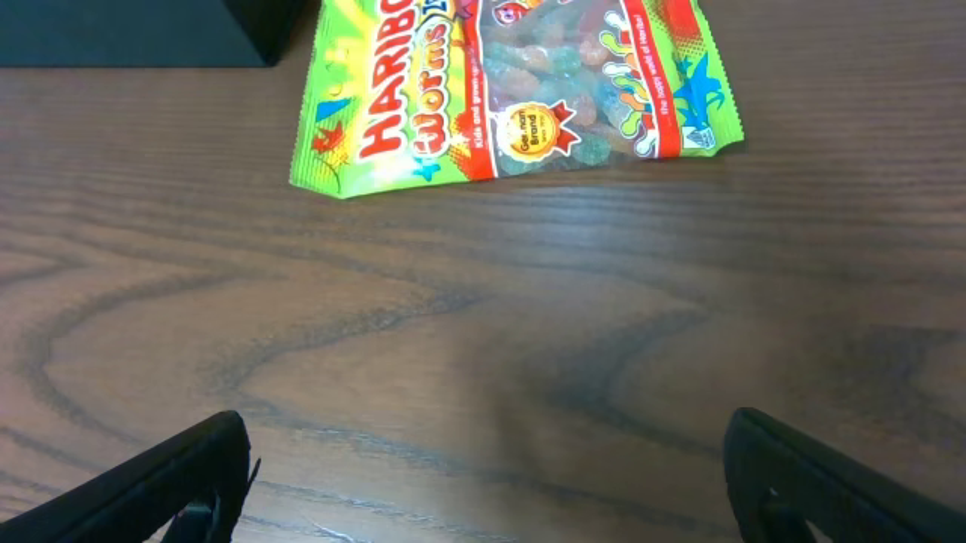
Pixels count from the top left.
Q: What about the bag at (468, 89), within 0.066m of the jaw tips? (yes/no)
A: No
